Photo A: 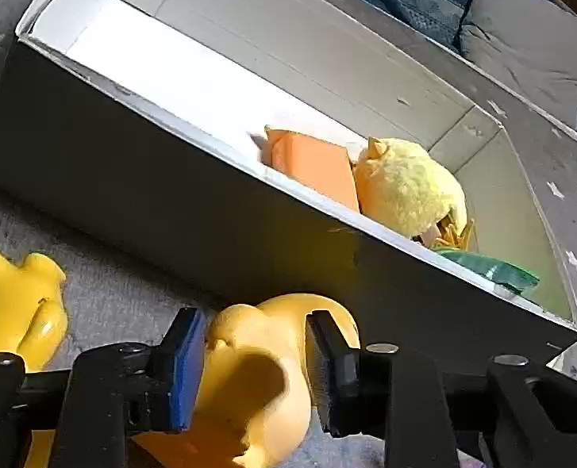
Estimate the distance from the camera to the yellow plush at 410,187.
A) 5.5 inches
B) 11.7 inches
B) 11.7 inches
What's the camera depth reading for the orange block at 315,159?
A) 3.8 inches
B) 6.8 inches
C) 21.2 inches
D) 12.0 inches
D) 12.0 inches
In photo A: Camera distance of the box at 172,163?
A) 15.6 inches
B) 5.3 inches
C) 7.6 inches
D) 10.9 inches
C) 7.6 inches
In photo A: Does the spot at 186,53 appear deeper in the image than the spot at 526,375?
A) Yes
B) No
A) Yes
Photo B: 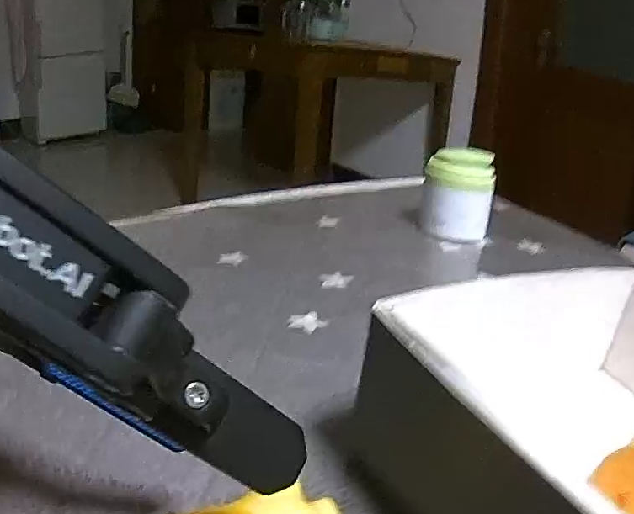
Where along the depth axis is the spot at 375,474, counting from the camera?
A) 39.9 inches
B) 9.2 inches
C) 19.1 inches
B) 9.2 inches
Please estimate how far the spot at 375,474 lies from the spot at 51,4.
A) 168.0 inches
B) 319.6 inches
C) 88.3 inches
A) 168.0 inches
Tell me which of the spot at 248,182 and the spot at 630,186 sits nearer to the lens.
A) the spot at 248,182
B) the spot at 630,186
B) the spot at 630,186
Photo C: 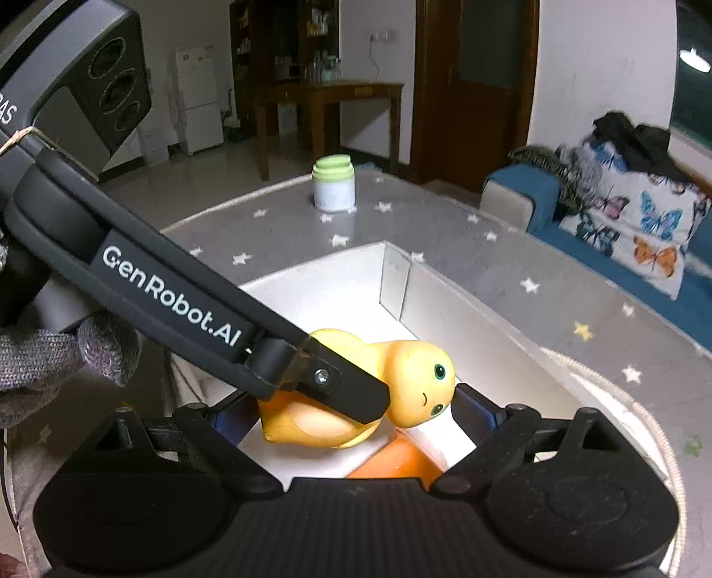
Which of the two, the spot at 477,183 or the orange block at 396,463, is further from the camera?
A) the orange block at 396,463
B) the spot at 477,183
B) the spot at 477,183
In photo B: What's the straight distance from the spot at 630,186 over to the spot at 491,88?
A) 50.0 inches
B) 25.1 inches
B) 25.1 inches
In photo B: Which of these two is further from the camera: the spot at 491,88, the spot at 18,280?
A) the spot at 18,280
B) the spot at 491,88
B) the spot at 491,88
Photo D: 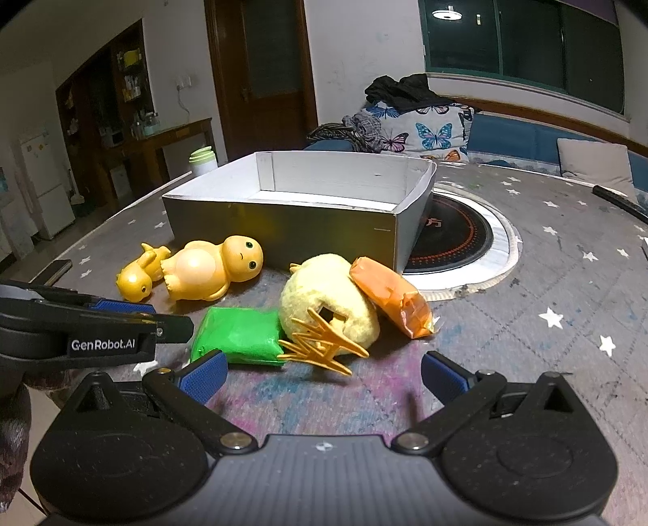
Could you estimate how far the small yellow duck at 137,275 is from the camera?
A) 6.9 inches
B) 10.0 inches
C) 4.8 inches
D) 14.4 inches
B) 10.0 inches
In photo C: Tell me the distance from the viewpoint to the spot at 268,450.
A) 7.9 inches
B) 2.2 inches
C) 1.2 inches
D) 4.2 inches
A) 7.9 inches
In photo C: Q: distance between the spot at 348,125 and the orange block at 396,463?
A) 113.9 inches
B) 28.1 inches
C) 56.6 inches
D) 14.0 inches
A) 113.9 inches
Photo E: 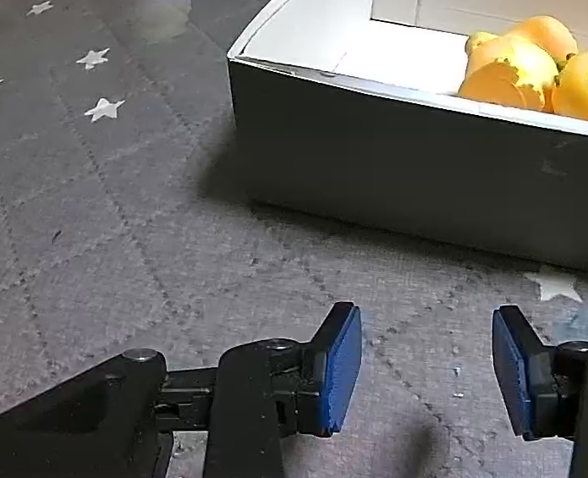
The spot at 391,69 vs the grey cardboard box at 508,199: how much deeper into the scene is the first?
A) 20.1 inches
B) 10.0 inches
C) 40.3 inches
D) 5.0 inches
D) 5.0 inches
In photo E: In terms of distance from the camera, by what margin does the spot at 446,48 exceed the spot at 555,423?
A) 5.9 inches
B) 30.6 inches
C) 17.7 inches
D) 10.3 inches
D) 10.3 inches
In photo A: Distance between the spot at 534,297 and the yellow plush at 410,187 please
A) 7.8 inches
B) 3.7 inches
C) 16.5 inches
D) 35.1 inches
B) 3.7 inches
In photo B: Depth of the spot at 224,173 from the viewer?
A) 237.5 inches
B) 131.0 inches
B) 131.0 inches
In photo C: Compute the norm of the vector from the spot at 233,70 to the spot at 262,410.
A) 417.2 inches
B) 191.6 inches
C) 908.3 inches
B) 191.6 inches
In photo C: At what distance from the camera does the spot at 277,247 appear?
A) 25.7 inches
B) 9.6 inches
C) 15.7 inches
C) 15.7 inches
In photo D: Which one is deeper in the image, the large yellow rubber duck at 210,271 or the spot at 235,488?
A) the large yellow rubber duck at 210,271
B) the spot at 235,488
A) the large yellow rubber duck at 210,271
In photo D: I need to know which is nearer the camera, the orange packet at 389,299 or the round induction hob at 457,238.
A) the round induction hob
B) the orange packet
B) the orange packet
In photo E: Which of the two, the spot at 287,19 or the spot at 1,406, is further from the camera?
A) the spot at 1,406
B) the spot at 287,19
B) the spot at 287,19
